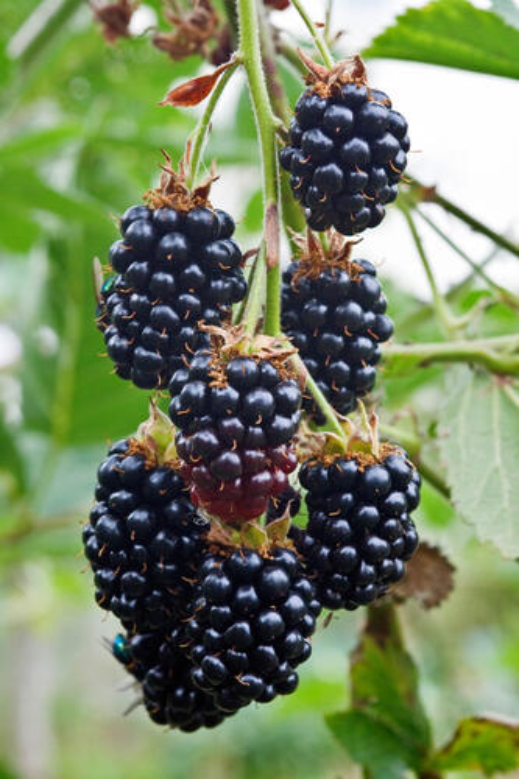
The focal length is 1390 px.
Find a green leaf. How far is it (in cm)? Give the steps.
Pixel: (388, 681)
Edge pixels: (370, 609), (415, 764)
Apparent size = √((415 - 370)² + (764 - 609)²) = 161 px
Actual size ≈ 3.0 cm
Distance = focal length · actual size / apparent size = 1390 · 3.0 / 161 = 25.9 cm
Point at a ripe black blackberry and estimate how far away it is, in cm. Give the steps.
Pixel: (169, 281)
Edge pixels: (136, 384), (198, 187)
Apparent size = √((198 - 136)² + (384 - 187)²) = 207 px
Actual size ≈ 2.8 cm
Distance = focal length · actual size / apparent size = 1390 · 2.8 / 207 = 18.8 cm
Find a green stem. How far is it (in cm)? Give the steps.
Pixel: (430, 276)
Edge pixels: (402, 201), (452, 337)
Apparent size = √((452 - 402)² + (337 - 201)²) = 145 px
Actual size ≈ 2.6 cm
Distance = focal length · actual size / apparent size = 1390 · 2.6 / 145 = 24.9 cm
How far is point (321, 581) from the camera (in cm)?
19.1
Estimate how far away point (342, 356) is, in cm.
19.9
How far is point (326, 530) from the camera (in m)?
0.19
